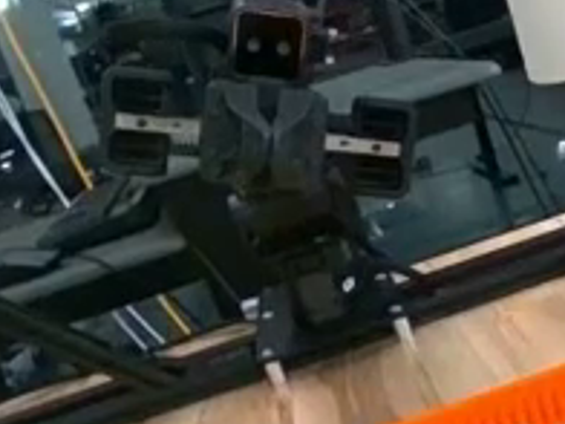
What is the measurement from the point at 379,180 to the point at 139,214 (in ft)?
2.31

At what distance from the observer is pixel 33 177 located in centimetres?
395.8

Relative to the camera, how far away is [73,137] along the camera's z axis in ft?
12.87

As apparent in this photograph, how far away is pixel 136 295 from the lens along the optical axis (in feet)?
3.88

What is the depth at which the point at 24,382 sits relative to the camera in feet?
3.02

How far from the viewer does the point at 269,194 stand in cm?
74.0

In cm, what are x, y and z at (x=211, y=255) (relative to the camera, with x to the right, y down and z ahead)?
(-7.9, 5.4, 116.6)

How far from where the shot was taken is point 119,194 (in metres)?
1.39

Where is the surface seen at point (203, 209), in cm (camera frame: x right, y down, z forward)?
(-8.9, -0.1, 116.7)

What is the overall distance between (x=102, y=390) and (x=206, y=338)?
0.412 feet

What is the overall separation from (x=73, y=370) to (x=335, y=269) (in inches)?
11.73

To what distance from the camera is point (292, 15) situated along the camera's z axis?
2.032ft

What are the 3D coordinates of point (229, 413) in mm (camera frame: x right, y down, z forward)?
(-39, 157, 737)

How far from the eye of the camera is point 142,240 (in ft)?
4.10

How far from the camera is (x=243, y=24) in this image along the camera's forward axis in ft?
2.04
